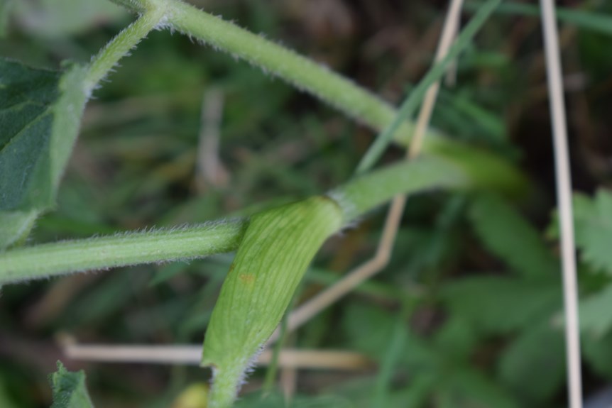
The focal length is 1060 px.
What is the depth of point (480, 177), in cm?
31.0
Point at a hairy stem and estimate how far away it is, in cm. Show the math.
Position in the image: (123, 45)
Edge pixels: (84, 84), (161, 6)
Size in the image = sqrt((161 - 84)^2 + (84 - 6)^2) = 110 px
Physical size ≈ 2.2 cm
Depth = focal length * physical size / size in the image = 1060 * 2.2 / 110 = 21.2 cm
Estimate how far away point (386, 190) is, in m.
0.267
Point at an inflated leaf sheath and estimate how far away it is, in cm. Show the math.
Position in the image: (264, 281)
Edge pixels: (214, 387), (318, 196)
Size in the image = sqrt((318 - 214)^2 + (387 - 196)^2) = 217 px
Physical size ≈ 4.4 cm
Depth = focal length * physical size / size in the image = 1060 * 4.4 / 217 = 21.5 cm
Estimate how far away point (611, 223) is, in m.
0.274
